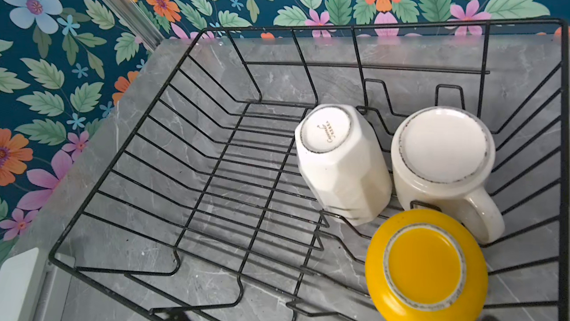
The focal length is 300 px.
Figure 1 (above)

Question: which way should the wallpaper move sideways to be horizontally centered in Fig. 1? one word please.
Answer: Right.

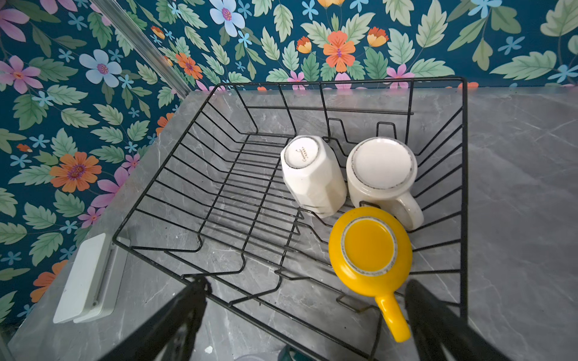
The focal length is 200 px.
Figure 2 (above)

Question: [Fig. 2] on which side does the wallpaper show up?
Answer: Left.

